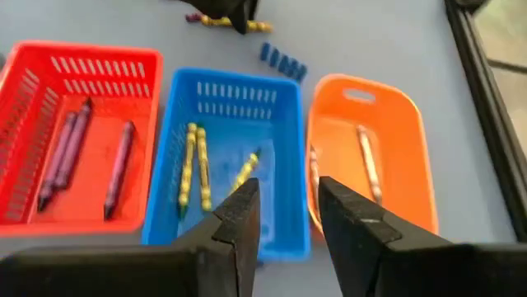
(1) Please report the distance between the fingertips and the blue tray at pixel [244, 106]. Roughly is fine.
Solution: about 7in
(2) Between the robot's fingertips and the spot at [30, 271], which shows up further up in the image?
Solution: the robot's fingertips
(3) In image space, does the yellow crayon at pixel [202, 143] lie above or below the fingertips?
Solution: above
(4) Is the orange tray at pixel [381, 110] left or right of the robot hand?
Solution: right
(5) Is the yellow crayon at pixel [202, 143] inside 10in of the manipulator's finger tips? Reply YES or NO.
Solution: YES
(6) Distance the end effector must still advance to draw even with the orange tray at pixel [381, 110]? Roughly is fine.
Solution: about 7in
